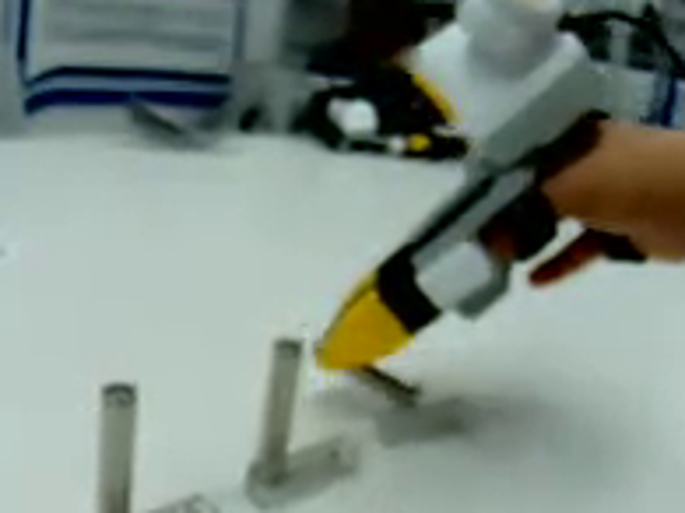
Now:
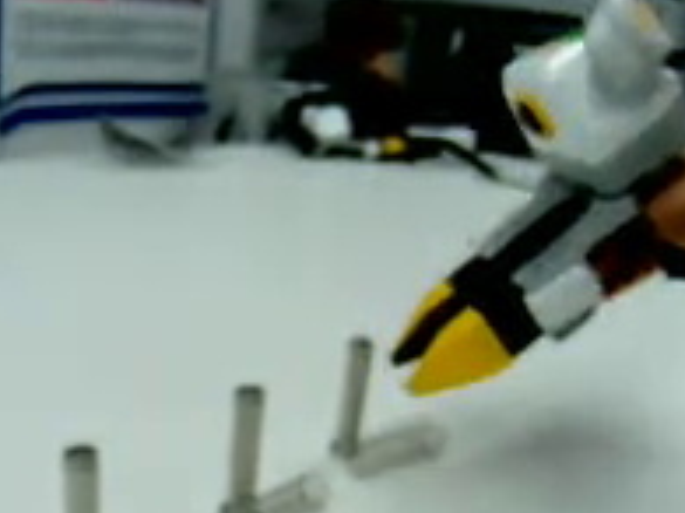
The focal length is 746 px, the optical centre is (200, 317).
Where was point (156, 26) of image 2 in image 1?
[185, 14]
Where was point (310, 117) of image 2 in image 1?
[337, 111]
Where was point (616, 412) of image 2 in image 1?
[637, 404]
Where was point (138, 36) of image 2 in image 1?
[167, 24]
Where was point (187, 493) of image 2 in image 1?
[214, 452]
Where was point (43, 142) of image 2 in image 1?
[70, 121]
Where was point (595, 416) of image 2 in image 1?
[617, 406]
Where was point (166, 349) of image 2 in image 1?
[193, 317]
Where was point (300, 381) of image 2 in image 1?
hidden
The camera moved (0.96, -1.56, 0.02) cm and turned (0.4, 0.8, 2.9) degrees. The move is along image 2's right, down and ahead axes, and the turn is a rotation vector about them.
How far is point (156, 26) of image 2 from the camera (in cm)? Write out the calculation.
Match in image 1: (185, 14)
Lens distortion: too large to triangulate
Depth by eye ≈ 255.1 cm
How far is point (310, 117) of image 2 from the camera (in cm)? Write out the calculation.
Match in image 1: (337, 111)
Lens distortion: too large to triangulate
Depth by eye ≈ 133.5 cm
